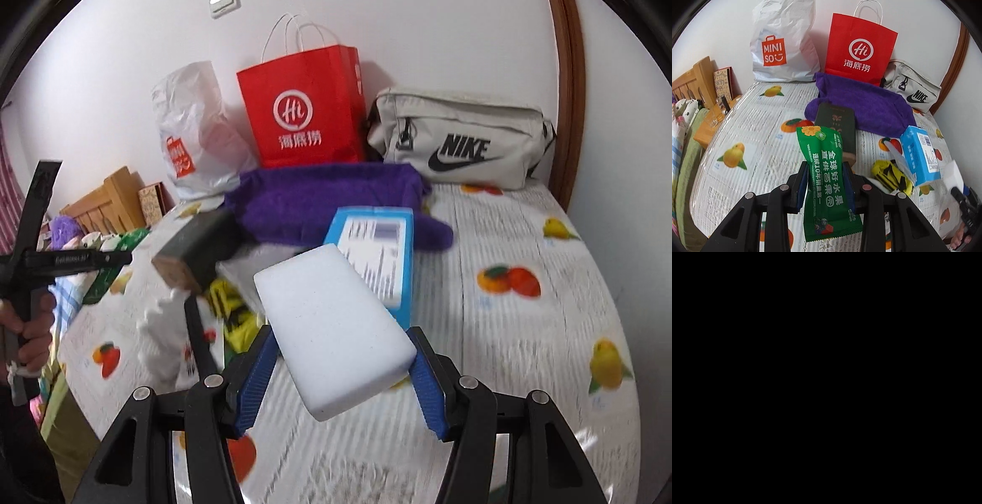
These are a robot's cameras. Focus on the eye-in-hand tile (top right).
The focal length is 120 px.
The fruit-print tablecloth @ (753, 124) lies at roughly 10.3 in from the camera.
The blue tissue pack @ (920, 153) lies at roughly 8.4 in from the camera.
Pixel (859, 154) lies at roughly 10.2 in from the camera.
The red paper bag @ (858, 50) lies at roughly 12.6 in from the camera.
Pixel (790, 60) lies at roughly 11.7 in from the camera.
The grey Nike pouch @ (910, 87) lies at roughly 14.7 in from the camera.
